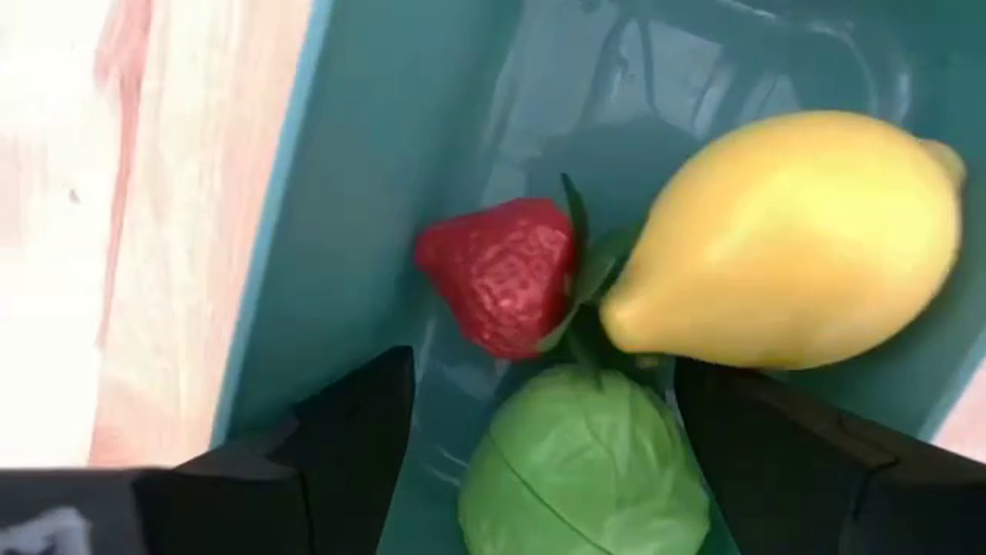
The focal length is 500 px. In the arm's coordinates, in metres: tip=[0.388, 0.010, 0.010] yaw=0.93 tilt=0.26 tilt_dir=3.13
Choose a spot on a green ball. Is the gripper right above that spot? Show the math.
Green ball: at (578, 461)
Going straight down, the gripper lands at: (541, 362)
Offset right in the picture ≈ 0.007 m
Offset up in the picture ≈ -0.008 m
Picture right, in the arm's axes = (cos(yaw), sin(yaw)) = (cos(0.93), sin(0.93)) = (0.598, 0.802)
Picture up, in the arm's axes = (-sin(yaw), cos(yaw)) = (-0.802, 0.598)
Move = offset right × picture right + offset up × picture up = 0.007 × (0.598, 0.802) + (-0.008) × (-0.802, 0.598) = (0.011, 0.001) m
Target = tip + move = (0.388, 0.010) + (0.011, 0.001) = (0.399, 0.011) m
Length of the move = √(0.011² + 0.001²) = 0.011 m
Lined up (within 0.02 m)? 0.011 < 0.02, so yes
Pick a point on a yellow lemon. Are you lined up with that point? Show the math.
Yellow lemon: at (794, 239)
Going straight down, the gripper lands at: (541, 362)
Offset right in the picture ≈ 0.036 m
Offset up in the picture ≈ 0.030 m
Picture right, in the arm's axes = (cos(yaw), sin(yaw)) = (cos(0.93), sin(0.93)) = (0.598, 0.802)
Picture up, in the arm's axes = (-sin(yaw), cos(yaw)) = (-0.802, 0.598)
Move = offset right × picture right + offset up × picture up = 0.036 × (0.598, 0.802) + 0.030 × (-0.802, 0.598) = (-0.003, 0.047) m
Target = tip + move = (0.388, 0.010) + (-0.003, 0.047) = (0.385, 0.057) m
Length of the move = √((-0.003)² + 0.047²) = 0.047 m
Lined up (within 0.02 m)? 0.047 ≥ 0.02, so no
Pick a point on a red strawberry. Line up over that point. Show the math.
Red strawberry: at (501, 276)
Going straight down, the gripper lands at: (541, 362)
Offset right in the picture ≈ -0.006 m
Offset up in the picture ≈ 0.020 m
Picture right, in the arm's axes = (cos(yaw), sin(yaw)) = (cos(0.93), sin(0.93)) = (0.598, 0.802)
Picture up, in the arm's axes = (-sin(yaw), cos(yaw)) = (-0.802, 0.598)
Move = offset right × picture right + offset up × picture up = -0.006 × (0.598, 0.802) + 0.020 × (-0.802, 0.598) = (-0.020, 0.007) m
Target = tip + move = (0.388, 0.010) + (-0.020, 0.007) = (0.368, 0.017) m
Length of the move = √((-0.020)² + 0.007²) = 0.021 m
Lined up before the move (within 0.02 m)? 0.021 ≥ 0.02, so no
